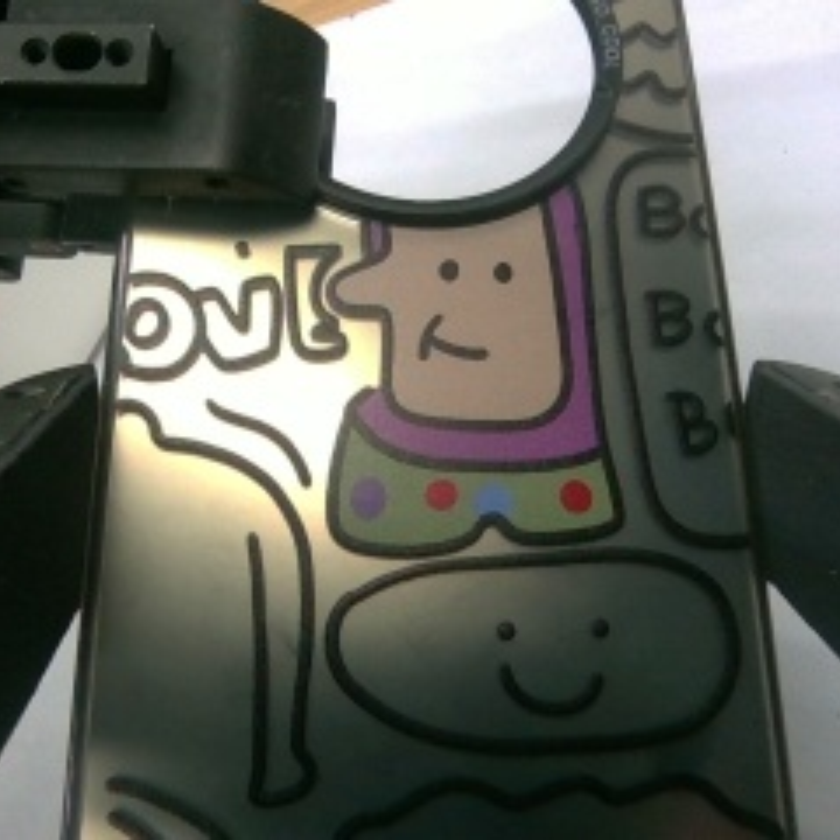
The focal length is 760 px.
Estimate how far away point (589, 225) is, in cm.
9.1
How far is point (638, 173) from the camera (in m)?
0.092
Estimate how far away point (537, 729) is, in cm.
8.0
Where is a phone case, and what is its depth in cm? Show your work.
Position in the image: (425, 621)
Edges: (113, 418), (736, 418)
Apparent span = 736 - 113 = 623 px
Physical span: about 7.2 cm
Depth = focal length * physical span / apparent span = 760 * 7.2 / 623 = 8.8 cm
